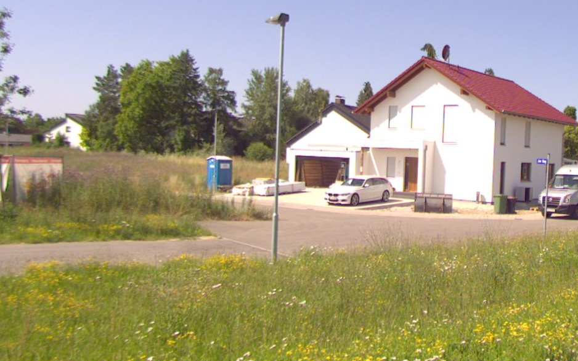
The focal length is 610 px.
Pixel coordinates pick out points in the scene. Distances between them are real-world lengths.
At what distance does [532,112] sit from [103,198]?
79.2 ft

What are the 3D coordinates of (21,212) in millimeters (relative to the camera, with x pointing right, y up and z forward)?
(-7127, -816, 18298)

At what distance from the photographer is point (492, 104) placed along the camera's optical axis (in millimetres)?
32093

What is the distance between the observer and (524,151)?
35.4 meters

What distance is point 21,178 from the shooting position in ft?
68.3

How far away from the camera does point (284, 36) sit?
1270 cm

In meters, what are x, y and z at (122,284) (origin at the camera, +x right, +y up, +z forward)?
(-2.52, -1.57, 10.17)

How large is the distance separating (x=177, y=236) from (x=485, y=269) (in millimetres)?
9845

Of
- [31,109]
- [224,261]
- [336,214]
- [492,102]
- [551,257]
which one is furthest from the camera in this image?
[492,102]

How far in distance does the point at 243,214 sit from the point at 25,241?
32.0ft

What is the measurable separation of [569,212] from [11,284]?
2428 centimetres

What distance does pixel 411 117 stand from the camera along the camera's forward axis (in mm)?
36962

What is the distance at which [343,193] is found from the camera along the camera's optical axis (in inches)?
1254

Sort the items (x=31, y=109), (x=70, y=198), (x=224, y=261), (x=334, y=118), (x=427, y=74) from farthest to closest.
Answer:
1. (x=334, y=118)
2. (x=427, y=74)
3. (x=70, y=198)
4. (x=31, y=109)
5. (x=224, y=261)

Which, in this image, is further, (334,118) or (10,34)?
(334,118)

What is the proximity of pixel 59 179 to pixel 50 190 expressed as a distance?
0.83 meters

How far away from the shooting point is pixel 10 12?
671 inches

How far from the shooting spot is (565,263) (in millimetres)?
8426

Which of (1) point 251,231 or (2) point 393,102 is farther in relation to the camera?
(2) point 393,102

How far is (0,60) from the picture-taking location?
55.3 ft

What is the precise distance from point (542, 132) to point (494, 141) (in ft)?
21.5

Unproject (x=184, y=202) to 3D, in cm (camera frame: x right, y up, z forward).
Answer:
(-358, -74, 2289)

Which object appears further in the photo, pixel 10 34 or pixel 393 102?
pixel 393 102
